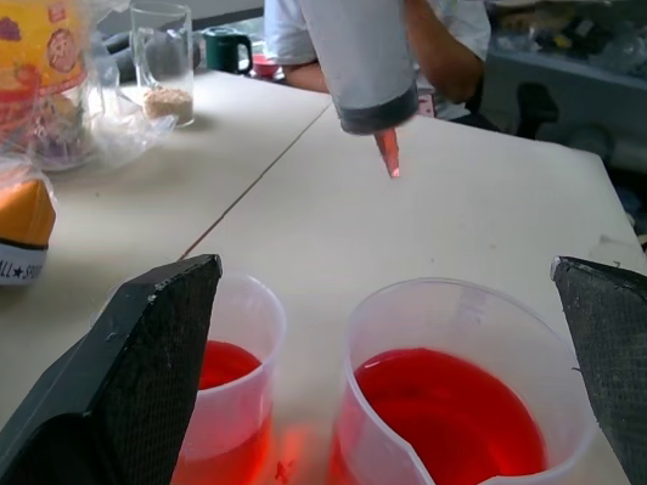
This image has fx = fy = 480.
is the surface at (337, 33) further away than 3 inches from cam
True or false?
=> true
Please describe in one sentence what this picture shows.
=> Two translucent plastic cups containing red liquid stand between dark gripper fingers, while a bottle with a reddish nozzle points downward above the table and a person is visible in the background.
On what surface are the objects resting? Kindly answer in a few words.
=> A white tabletop.
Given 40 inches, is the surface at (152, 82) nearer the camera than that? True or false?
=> true
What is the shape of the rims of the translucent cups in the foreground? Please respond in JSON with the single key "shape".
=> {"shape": "round"}
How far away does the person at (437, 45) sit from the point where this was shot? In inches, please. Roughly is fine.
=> 36 inches
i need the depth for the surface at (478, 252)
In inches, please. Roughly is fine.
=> 16 inches
